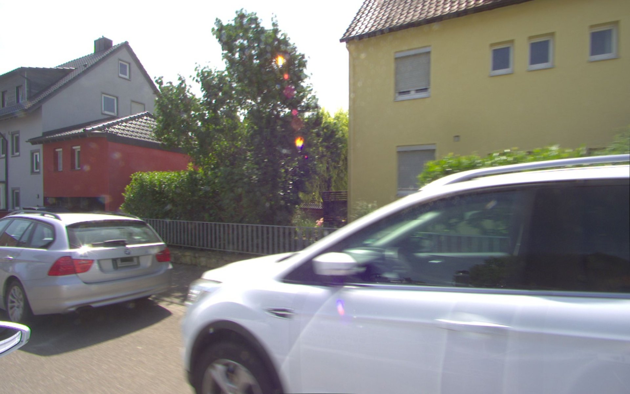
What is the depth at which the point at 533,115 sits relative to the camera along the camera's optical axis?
808 centimetres

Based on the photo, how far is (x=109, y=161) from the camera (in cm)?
1512

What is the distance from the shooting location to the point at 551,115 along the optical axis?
26.0 feet

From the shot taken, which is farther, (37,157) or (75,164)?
(37,157)

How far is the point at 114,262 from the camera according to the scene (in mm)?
4222

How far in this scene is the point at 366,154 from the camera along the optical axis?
32.9ft

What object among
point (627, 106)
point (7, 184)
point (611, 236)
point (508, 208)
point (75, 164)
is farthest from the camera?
point (7, 184)

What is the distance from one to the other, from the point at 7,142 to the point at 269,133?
23032 mm

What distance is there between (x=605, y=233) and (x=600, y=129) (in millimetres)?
8583

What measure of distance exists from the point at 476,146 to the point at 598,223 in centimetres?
821

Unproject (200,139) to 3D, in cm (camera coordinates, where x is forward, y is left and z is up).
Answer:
(756, 269, 144)

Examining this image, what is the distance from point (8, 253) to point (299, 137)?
4.93 meters

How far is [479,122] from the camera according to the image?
862 centimetres

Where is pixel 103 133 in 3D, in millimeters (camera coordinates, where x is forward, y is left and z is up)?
(14867, 9763, 3099)

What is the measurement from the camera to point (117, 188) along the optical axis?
15.5 meters

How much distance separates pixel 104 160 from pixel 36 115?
7.20 m

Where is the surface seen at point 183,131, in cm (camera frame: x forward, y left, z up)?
(785, 322, 166)

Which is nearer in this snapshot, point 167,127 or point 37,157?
point 167,127

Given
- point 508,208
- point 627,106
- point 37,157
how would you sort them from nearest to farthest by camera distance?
point 508,208 → point 627,106 → point 37,157

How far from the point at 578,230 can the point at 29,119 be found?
25.4m

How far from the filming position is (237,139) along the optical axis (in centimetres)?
980

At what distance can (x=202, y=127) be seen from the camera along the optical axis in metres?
7.25

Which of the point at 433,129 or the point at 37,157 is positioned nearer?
the point at 433,129
